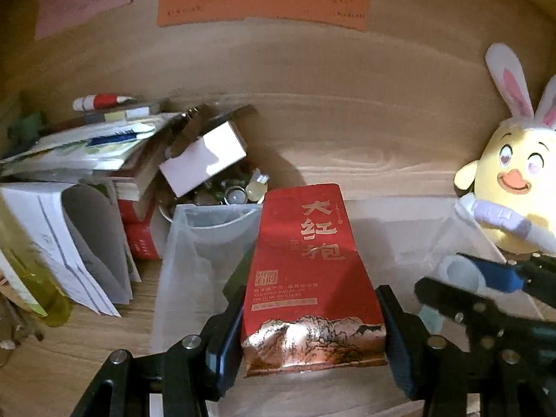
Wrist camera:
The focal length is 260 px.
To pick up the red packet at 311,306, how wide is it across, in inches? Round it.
2 in
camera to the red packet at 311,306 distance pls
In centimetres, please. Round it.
10 cm
